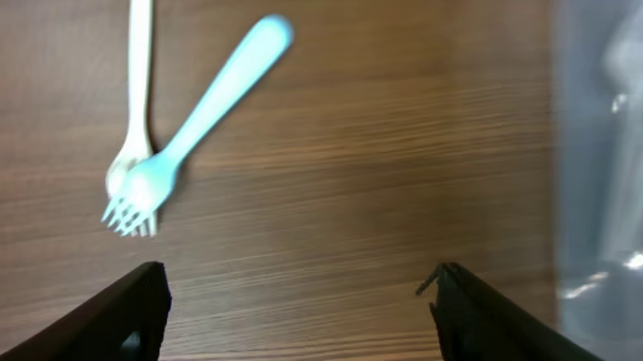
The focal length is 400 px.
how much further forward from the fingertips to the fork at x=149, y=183 12.2 centimetres.
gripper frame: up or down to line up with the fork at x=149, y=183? Down.
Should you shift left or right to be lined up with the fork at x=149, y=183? Left.
